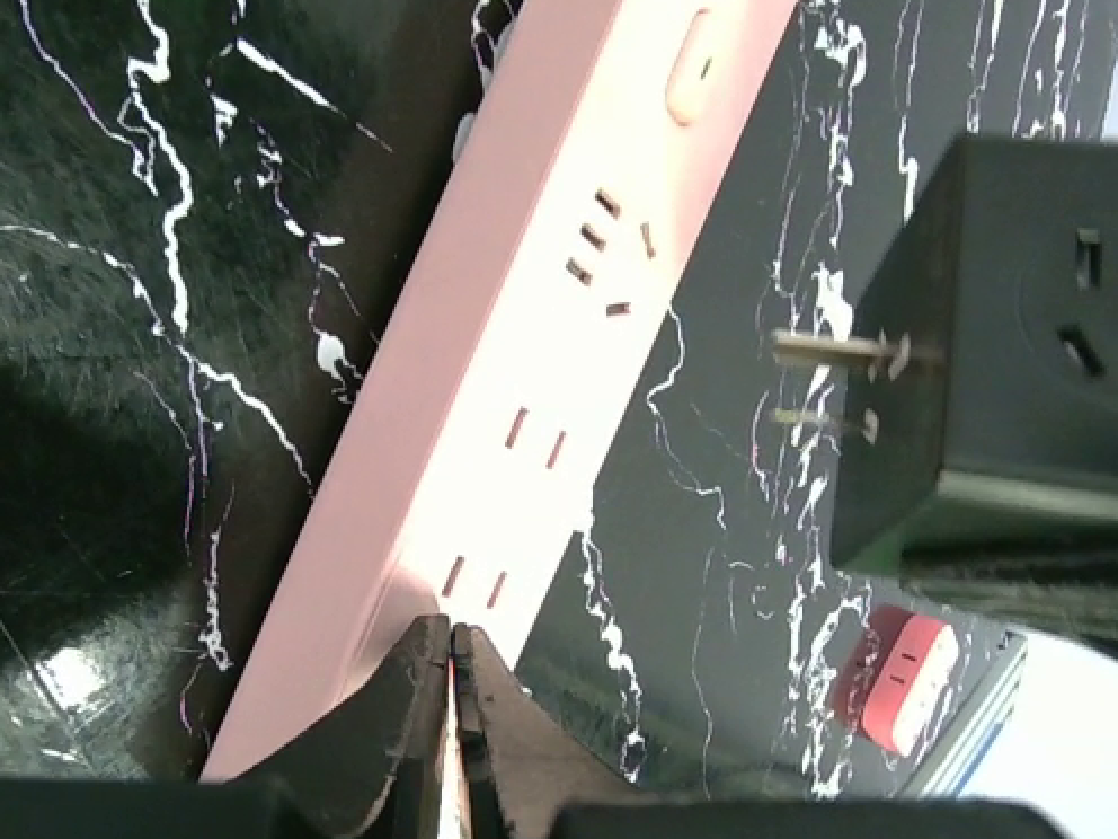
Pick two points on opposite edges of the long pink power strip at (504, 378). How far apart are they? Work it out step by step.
True size ≈ 4.8 cm
Edges: (388, 330), (617, 425)
Apparent size = sqrt((617 - 388)^2 + (425 - 330)^2) = 248 px
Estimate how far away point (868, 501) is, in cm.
14.6
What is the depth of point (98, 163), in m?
0.121
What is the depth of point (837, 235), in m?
0.270
